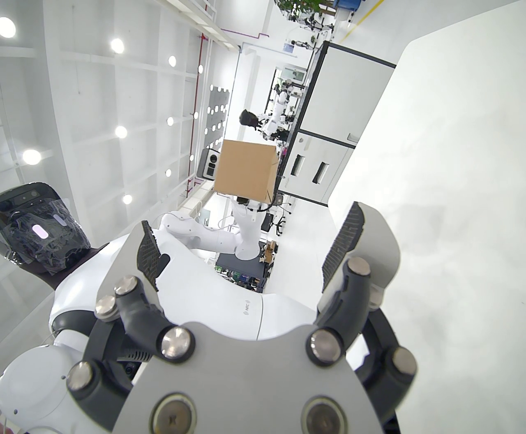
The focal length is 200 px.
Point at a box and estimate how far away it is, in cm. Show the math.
Position in the image: (247, 167)
Opposite edges: (242, 197), (251, 143)
Apparent size = √((251 - 242)² + (197 - 143)²) = 55 px
True size ≈ 8.0 cm
Distance from the camera = focal length · true size / apparent size = 200 · 8.0 / 55 = 29.1 cm
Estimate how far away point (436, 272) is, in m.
0.283
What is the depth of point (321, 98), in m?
0.908
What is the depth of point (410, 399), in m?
0.248
